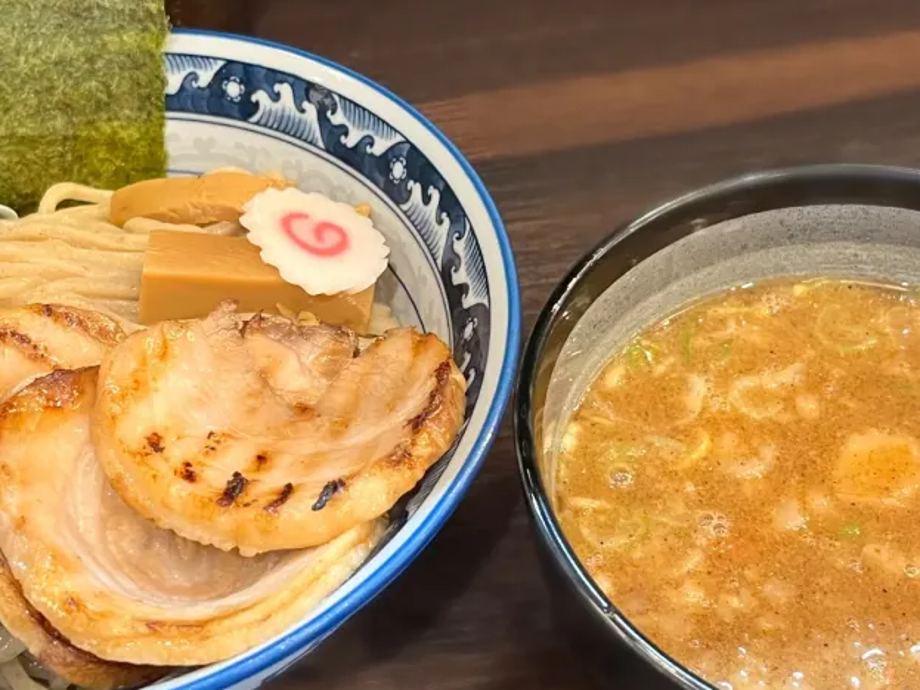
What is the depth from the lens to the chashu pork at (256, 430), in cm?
26.2
